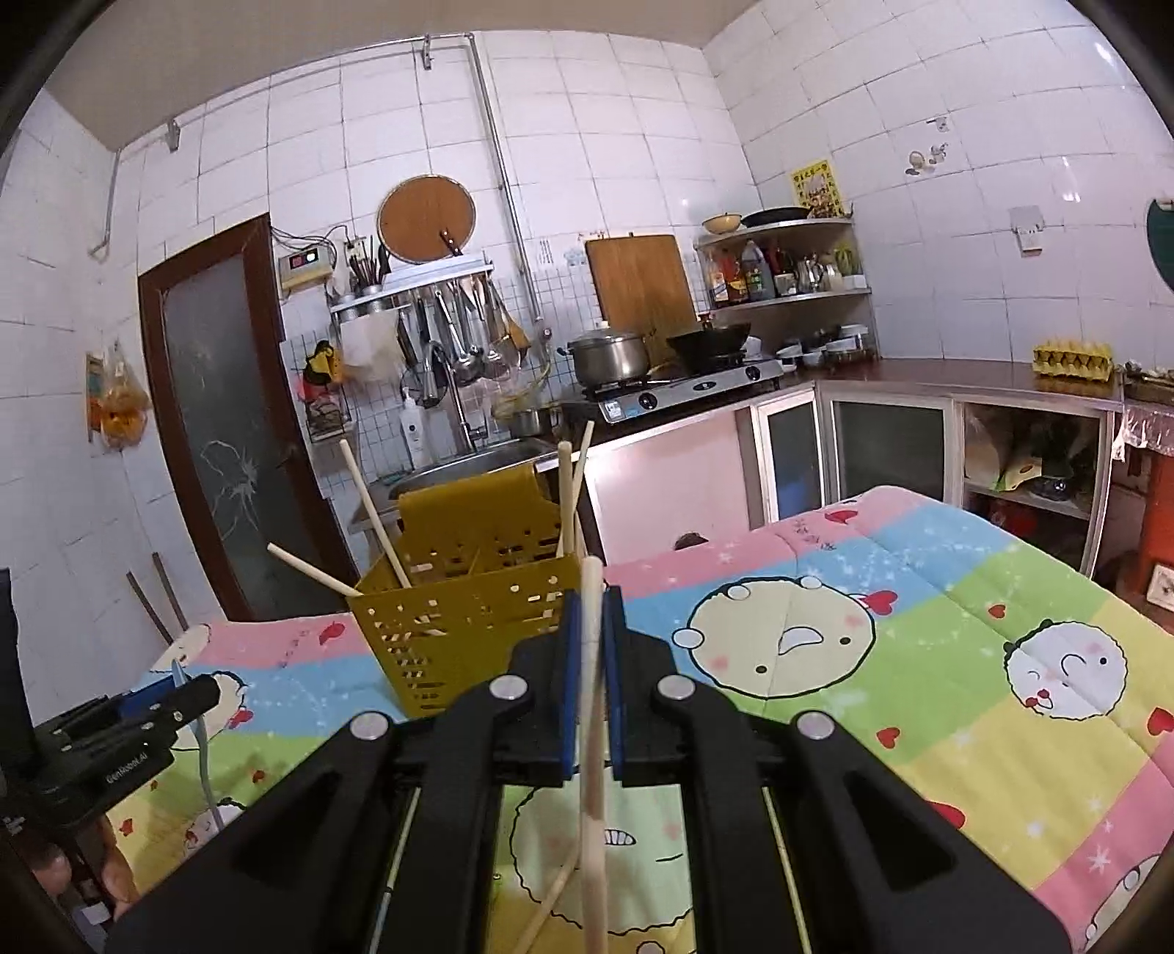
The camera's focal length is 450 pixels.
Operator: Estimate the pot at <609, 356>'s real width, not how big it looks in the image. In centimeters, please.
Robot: 23.0 centimeters
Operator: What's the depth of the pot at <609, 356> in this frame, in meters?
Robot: 1.341 meters
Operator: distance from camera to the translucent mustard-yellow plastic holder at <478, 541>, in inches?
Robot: 12.6 inches
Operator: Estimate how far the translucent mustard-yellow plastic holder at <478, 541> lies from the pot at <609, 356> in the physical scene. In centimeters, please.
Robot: 111.5 centimeters
